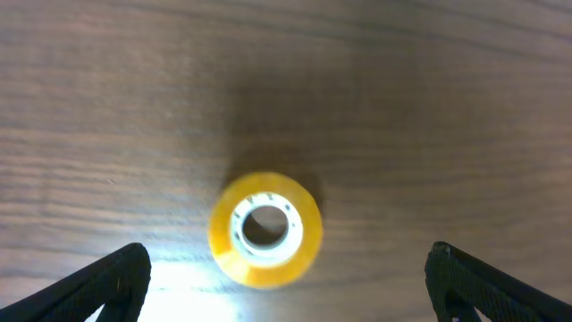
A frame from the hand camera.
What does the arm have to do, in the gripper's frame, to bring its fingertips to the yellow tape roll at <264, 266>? 9 mm to the left, then 34 mm down, then 34 mm forward.
